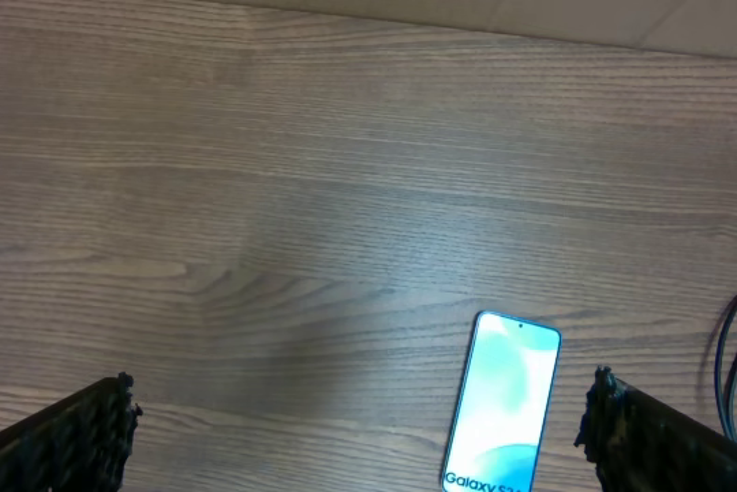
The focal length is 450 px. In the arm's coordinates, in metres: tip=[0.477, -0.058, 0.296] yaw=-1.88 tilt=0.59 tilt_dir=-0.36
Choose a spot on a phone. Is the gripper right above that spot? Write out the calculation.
Phone: at (500, 402)
Where the gripper would land: (330, 329)
Error right in the picture ≈ 0.146 m
Error up in the picture ≈ -0.059 m
Picture right, in the arm's axes = (cos(yaw), sin(yaw)) = (cos(-1.88), sin(-1.88)) = (-0.304, -0.953)
Picture up, in the arm's axes = (-sin(yaw), cos(yaw)) = (0.953, -0.304)
Move = error right × picture right + error up × picture up = 0.146 × (-0.304, -0.953) + (-0.059) × (0.953, -0.304) = (-0.101, -0.121) m
Target = tip + move = (0.477, -0.058) + (-0.101, -0.121) = (0.376, -0.179) m
Length of the move = √((-0.101)² + (-0.121)²) = 0.158 m
Lined up (within 0.02 m)? 0.158 ≥ 0.02, so no
